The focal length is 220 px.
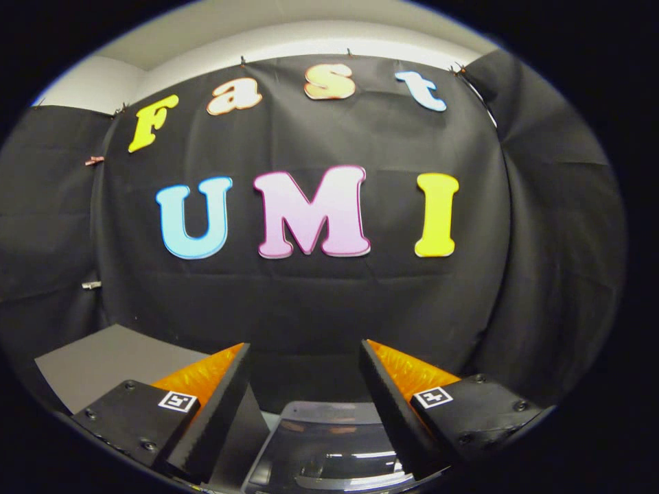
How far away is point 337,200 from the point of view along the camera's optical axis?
0.68 meters

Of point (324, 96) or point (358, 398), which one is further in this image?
point (358, 398)

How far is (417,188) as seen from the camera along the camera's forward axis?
68.6cm

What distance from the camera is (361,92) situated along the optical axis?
642 millimetres

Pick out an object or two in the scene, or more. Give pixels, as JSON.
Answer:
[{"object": "grey table", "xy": [94, 367]}]

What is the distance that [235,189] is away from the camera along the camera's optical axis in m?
0.67

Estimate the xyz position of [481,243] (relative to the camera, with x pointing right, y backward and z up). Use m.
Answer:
(0.579, -0.712, 0.024)

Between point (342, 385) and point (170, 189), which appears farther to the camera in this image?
point (342, 385)

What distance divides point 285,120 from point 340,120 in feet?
0.62

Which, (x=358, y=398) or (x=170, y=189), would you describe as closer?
(x=170, y=189)

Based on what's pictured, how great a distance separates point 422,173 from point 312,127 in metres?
0.41

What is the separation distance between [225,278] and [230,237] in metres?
0.16

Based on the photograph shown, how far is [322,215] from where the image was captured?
68.8 centimetres

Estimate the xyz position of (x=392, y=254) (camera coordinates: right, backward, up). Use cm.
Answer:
(20.5, -70.5, -2.5)

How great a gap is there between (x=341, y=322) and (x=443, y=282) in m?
0.39

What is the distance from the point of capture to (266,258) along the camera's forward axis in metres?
0.70

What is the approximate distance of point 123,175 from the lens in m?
0.62

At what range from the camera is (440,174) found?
0.68 metres
